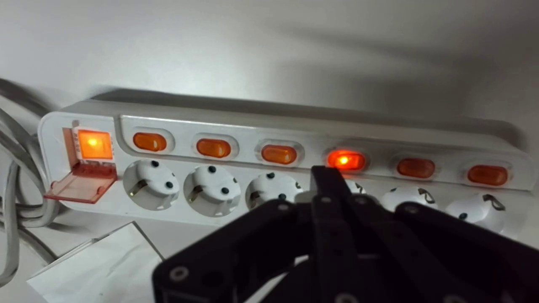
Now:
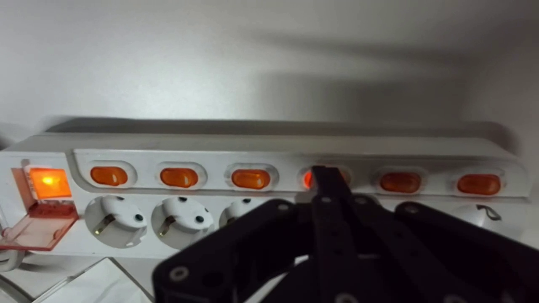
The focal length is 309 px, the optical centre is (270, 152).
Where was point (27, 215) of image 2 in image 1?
[70, 173]
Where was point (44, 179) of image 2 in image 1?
[90, 141]
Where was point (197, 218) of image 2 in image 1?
[222, 189]
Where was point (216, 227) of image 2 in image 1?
[241, 200]
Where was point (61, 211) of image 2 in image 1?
[101, 171]
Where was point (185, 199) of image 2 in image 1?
[214, 171]
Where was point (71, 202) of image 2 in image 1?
[111, 164]
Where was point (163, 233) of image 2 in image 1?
[192, 199]
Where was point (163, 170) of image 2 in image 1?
[200, 140]
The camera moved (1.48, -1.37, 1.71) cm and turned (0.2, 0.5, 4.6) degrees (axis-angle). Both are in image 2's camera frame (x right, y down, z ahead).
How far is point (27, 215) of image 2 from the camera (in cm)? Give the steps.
Match in image 1: (70, 173)
Lens distortion: small
Without the rotation = (70, 173) rotated by (-0.2, -0.5, -4.6) degrees = (68, 190)
Disparity in x = 68 − 27 = 41 px
Pixels from centre = 68 − 270 = -202 px
Depth = (focal length × move right − pixels from centre × move ahead) / disparity = (309 × 1.48 − (-202) × 1.71) / 41 = (457.32 − (-345.42)) / 41 = 802.74 / 41 = 19.6 cm
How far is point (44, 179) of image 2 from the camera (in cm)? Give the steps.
Match in image 1: (90, 141)
Lens distortion: small
Without the rotation = (90, 141) rotated by (-0.2, -0.5, -4.6) degrees = (86, 157)
Disparity in x = 86 − 44 = 42 px
Pixels from centre = 86 − 270 = -184 px
Depth = (focal length × move right − pixels from centre × move ahead) / disparity = (309 × 1.48 − (-184) × 1.71) / 42 = (457.32 − (-314.64)) / 42 = 771.96 / 42 = 18.4 cm
